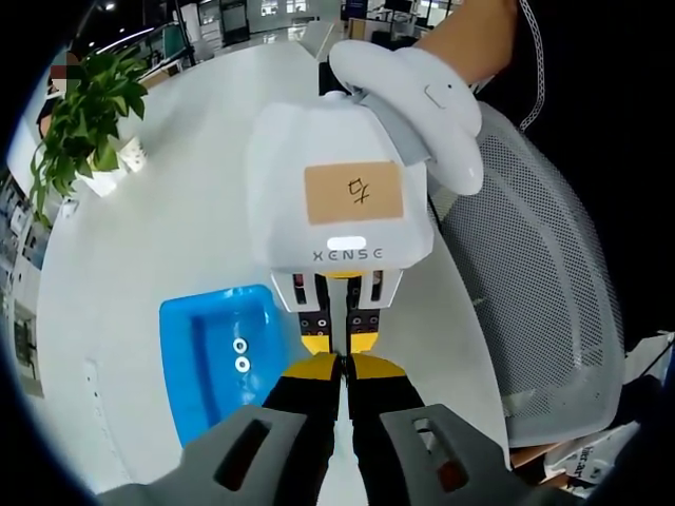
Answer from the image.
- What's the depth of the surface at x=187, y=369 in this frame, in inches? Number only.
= 6.4
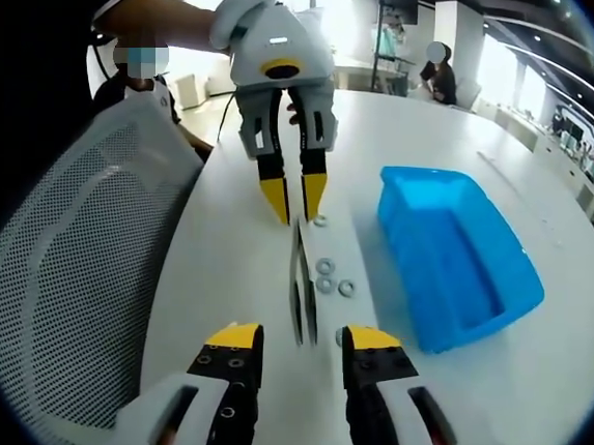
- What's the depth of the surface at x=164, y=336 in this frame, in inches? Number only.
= 5.2
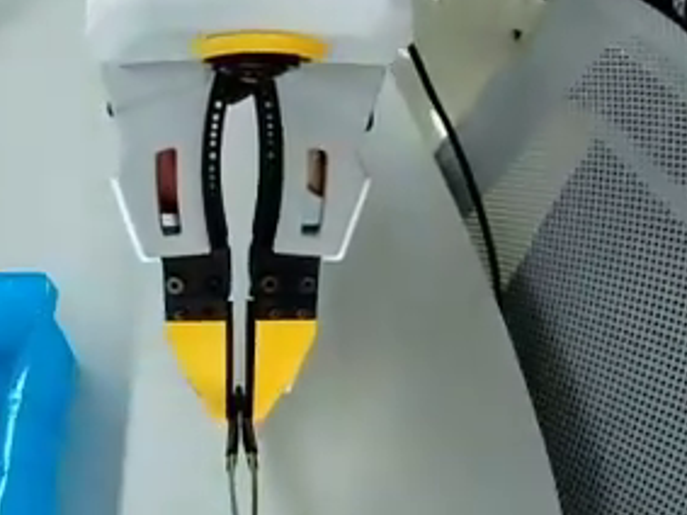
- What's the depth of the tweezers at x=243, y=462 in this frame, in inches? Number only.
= 7.6
